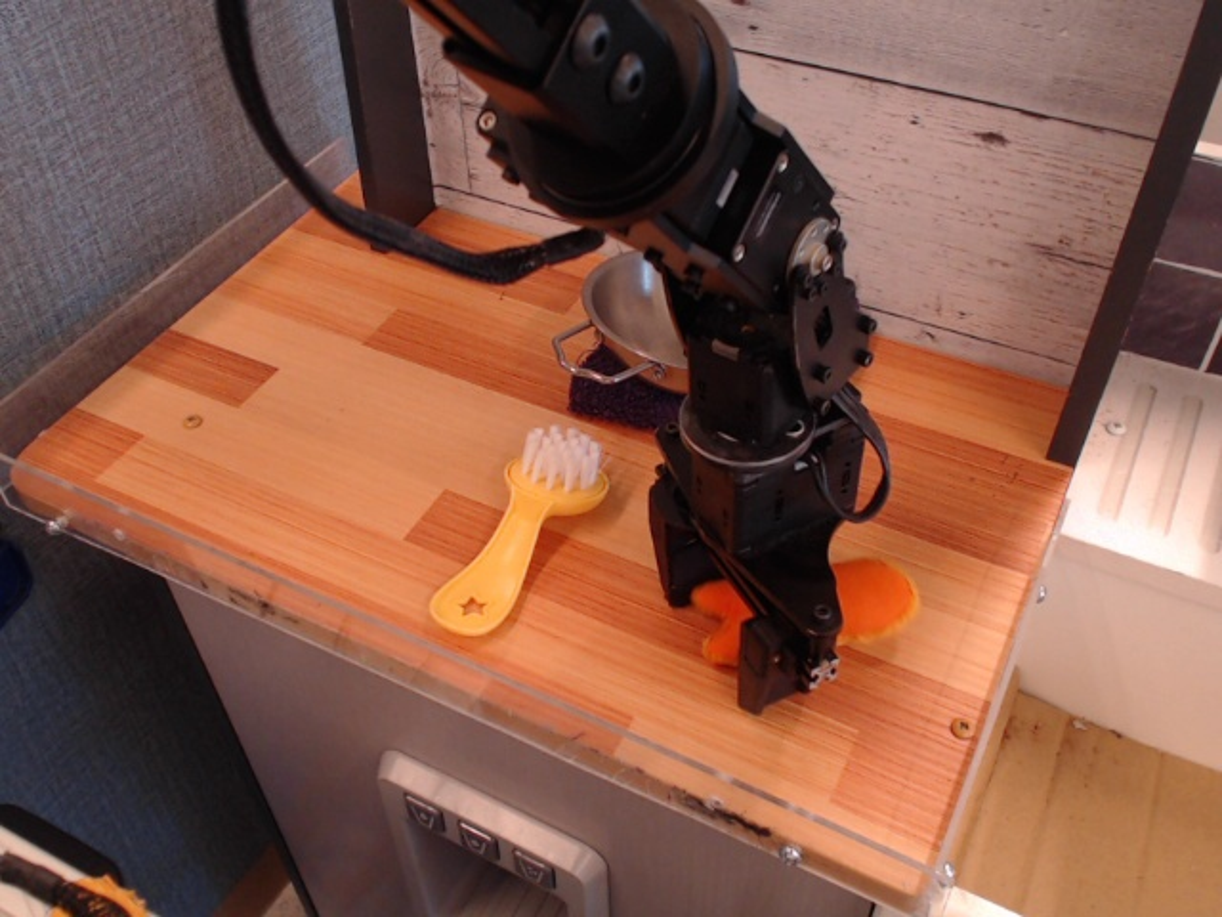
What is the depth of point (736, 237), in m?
0.27
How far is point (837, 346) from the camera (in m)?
0.32
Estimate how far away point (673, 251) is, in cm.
26.6
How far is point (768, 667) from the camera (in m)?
0.36
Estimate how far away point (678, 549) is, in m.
0.41
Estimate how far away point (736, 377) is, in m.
0.32
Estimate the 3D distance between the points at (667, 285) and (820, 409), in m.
0.06
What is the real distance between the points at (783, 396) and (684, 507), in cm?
9.0
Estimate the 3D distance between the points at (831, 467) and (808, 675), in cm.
6.4
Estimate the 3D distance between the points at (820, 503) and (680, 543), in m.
0.07
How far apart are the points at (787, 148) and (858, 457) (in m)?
0.12
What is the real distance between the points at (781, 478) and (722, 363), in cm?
4.6
